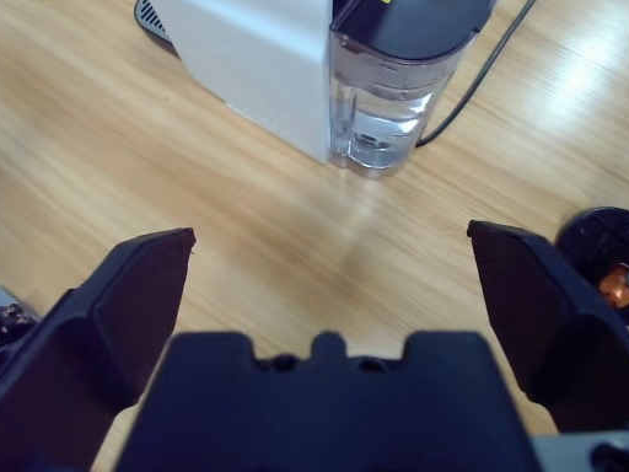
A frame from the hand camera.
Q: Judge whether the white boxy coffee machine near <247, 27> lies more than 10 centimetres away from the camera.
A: yes
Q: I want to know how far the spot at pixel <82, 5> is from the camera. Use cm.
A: about 43 centimetres
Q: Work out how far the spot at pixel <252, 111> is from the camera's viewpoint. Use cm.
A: about 36 centimetres
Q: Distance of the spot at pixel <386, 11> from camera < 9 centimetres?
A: no
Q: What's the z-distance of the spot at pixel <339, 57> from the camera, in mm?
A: about 221 millimetres
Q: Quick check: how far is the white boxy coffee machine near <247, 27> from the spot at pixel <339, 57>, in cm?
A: about 7 centimetres
